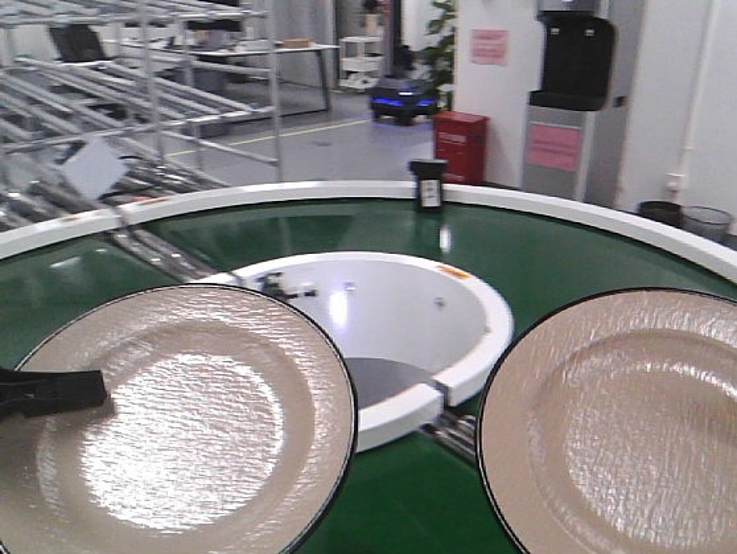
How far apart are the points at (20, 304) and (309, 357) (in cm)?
100.4
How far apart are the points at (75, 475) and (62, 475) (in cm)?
0.8
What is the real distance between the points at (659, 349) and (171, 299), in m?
0.349
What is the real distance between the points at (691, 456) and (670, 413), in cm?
3.2
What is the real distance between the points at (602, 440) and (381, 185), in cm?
145.9
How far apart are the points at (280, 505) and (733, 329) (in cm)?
31.2
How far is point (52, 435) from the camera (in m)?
0.406
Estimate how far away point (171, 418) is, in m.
0.438
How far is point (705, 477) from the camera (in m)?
0.386
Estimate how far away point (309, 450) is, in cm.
41.8
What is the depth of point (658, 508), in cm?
38.0
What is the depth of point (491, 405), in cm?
41.8
